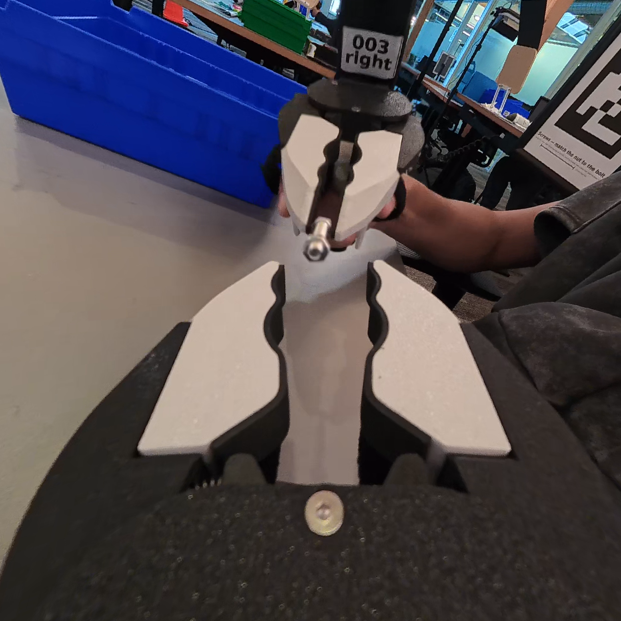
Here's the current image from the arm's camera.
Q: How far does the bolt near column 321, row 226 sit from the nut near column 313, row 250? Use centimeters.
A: 1.7 centimetres.
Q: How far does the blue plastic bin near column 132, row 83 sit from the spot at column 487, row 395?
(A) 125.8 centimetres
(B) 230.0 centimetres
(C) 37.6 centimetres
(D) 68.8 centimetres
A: (C) 37.6 centimetres
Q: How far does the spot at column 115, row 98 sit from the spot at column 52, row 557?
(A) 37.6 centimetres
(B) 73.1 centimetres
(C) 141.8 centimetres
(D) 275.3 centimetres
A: (A) 37.6 centimetres
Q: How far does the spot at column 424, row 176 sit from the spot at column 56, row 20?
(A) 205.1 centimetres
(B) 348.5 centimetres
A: (B) 348.5 centimetres
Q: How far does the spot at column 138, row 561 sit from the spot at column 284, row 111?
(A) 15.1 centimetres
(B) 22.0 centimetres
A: (B) 22.0 centimetres
